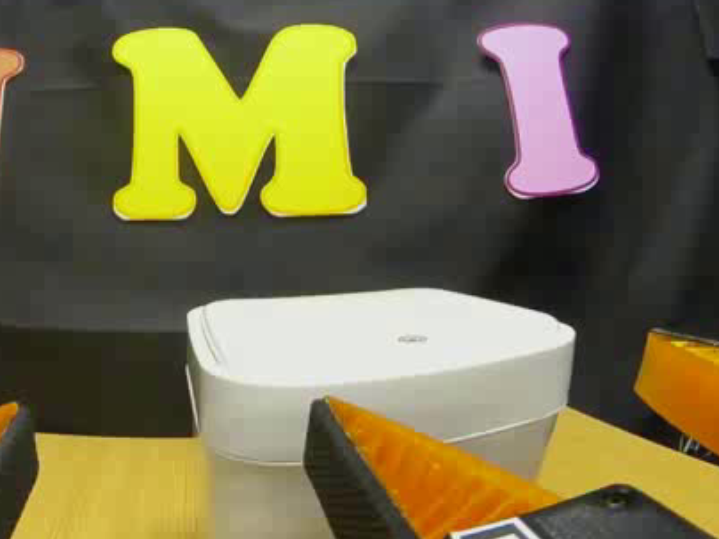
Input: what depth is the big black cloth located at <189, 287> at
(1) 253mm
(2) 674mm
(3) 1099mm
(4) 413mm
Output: 2
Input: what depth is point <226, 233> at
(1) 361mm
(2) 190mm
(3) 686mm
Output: 3
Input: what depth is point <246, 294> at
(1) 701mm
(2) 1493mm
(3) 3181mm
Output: 1
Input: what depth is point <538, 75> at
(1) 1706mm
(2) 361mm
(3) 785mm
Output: 3
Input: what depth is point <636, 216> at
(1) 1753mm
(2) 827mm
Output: 2
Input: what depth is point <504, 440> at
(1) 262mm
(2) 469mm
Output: 1
